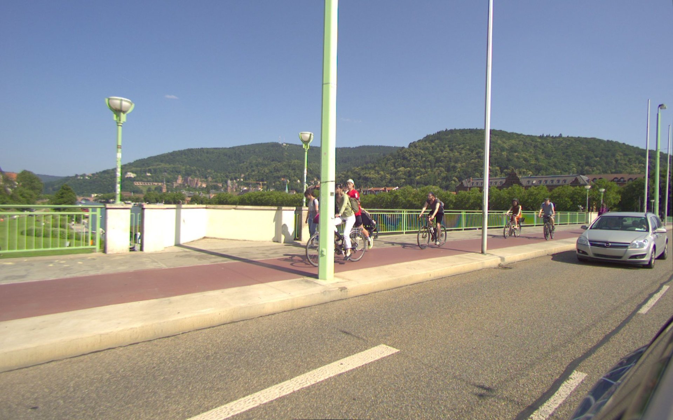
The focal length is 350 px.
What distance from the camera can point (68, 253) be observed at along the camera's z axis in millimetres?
7681

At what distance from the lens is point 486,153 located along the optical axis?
10.1 metres

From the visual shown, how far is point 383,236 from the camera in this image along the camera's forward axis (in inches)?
532

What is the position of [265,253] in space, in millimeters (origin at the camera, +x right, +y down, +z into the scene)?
(-1648, 1130, 8639)

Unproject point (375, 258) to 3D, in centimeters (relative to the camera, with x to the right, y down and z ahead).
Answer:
(106, 122, 844)

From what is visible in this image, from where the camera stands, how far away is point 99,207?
7.94 metres

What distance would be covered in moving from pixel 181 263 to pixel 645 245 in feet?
37.7

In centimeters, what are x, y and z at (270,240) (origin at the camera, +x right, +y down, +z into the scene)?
(-194, 105, 1098)

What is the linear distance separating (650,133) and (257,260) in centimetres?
3352

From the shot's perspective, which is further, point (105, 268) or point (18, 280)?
point (105, 268)

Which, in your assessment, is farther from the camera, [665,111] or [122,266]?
[665,111]

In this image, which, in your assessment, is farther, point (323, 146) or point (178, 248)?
point (178, 248)

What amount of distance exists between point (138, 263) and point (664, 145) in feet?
137

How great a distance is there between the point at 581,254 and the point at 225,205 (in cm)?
1101

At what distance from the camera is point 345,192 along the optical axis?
7.79 metres

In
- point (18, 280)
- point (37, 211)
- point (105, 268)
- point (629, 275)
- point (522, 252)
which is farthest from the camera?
point (522, 252)

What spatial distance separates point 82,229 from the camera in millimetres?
7748

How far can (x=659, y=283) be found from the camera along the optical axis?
711 centimetres

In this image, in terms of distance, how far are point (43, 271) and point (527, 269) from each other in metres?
10.2

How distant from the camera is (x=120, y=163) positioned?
26.7ft

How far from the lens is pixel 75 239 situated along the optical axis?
7785mm

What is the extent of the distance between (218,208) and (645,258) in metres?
12.1

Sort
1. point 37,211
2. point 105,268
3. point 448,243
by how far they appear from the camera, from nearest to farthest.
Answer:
point 105,268 < point 37,211 < point 448,243
